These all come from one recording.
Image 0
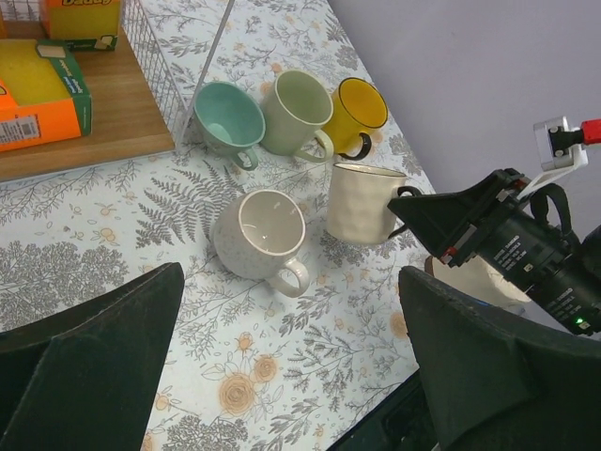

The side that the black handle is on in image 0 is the right.
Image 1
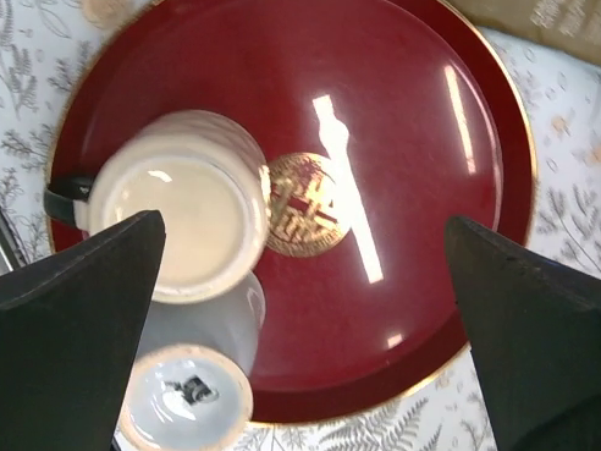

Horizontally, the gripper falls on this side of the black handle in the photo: right
